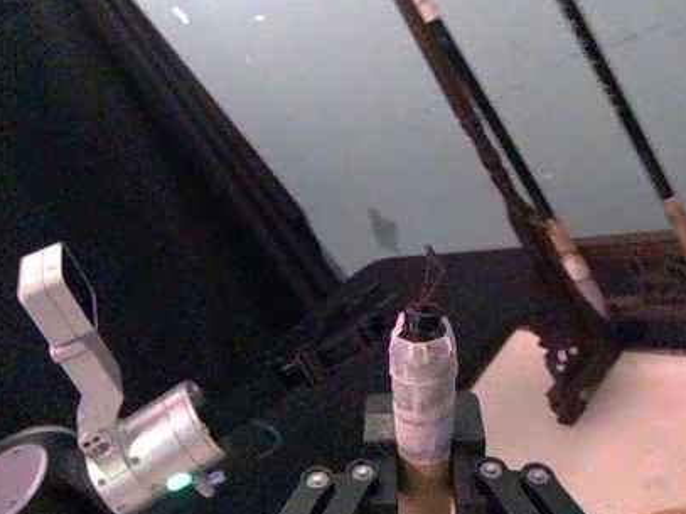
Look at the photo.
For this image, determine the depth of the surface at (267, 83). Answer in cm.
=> Looks like 89.8 centimeters.
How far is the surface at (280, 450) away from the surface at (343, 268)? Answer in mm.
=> Approximately 480 millimeters.
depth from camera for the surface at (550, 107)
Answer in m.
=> Its depth is about 0.568 meters.
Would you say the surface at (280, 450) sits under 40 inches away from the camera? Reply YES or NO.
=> YES.
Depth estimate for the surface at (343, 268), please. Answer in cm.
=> Roughly 110.7 centimeters.
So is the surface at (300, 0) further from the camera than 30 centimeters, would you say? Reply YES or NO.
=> YES.
